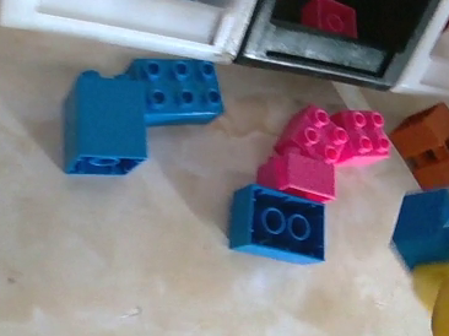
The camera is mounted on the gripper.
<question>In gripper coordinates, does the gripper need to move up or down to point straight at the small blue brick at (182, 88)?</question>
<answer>down</answer>
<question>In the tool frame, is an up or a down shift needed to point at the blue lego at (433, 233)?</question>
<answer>down</answer>
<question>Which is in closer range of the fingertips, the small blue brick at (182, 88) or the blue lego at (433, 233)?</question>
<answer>the blue lego</answer>
